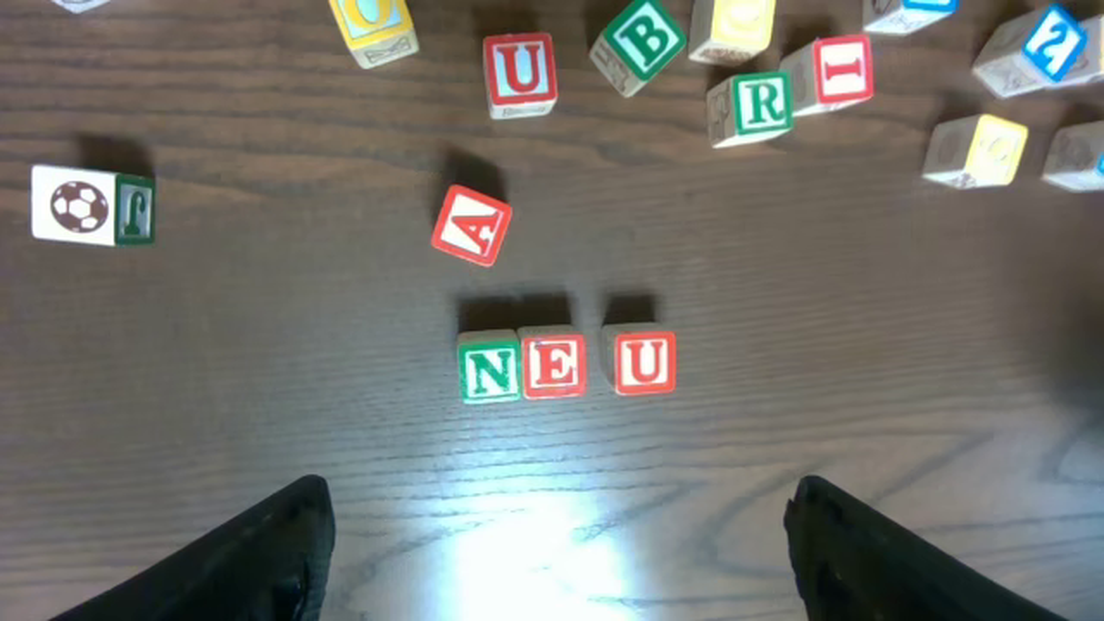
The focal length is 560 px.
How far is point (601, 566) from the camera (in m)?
0.32
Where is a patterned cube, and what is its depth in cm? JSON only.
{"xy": [975, 149], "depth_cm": 28.6}
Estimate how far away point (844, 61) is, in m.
0.27
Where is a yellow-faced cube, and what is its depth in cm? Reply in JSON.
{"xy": [366, 31], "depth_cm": 23.6}
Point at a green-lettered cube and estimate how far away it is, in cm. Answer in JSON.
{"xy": [489, 351], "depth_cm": 26.3}
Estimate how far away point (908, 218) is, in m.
0.32
